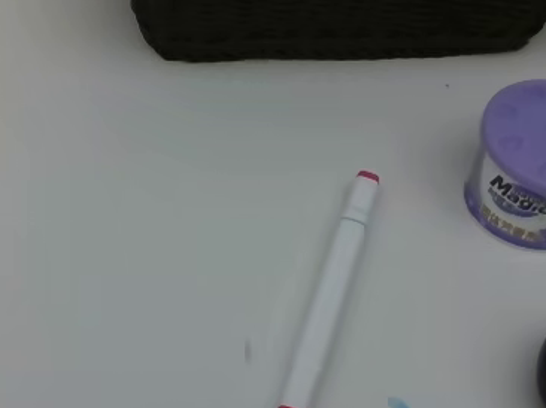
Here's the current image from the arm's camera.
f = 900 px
please estimate depth for the white marker near (327, 301)
A rough figure will do. Tell me briefly.
=> I'd estimate 22 in.
which of the surface at (281, 392) and the surface at (479, 218) does the camera see from farther away
Tell me briefly.
=> Farther: the surface at (479, 218)
What's the camera's distance to the surface at (15, 319)? A rough figure will do. Tell me briefly.
=> Looks like 21 in.
Measure the straight-line distance from the surface at (121, 249) to the white marker near (327, 301). A rough figure will do. Tell me briefly.
=> I get 5 in.
What's the z-distance of the surface at (121, 249) from the camera? A rough figure will do. Tell me briefly.
=> Around 23 in.
